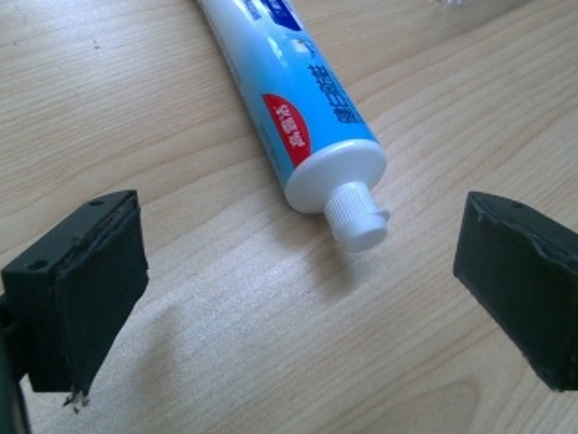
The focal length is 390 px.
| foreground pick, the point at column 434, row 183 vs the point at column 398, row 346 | point at column 398, row 346 |
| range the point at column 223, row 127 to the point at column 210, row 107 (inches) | 0.5 |
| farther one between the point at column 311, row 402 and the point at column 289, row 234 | point at column 289, row 234 |
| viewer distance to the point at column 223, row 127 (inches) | 6.7 |
